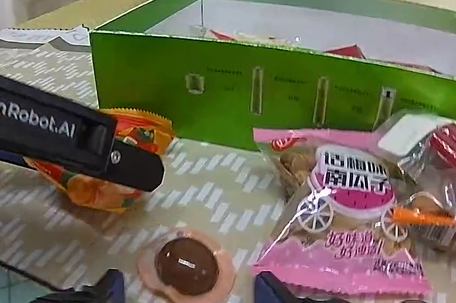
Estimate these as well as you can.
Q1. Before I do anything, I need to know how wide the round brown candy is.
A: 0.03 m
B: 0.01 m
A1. A: 0.03 m

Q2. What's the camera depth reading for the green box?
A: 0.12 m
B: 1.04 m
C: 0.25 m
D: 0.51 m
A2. C: 0.25 m

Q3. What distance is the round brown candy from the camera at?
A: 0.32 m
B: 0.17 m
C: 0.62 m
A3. B: 0.17 m

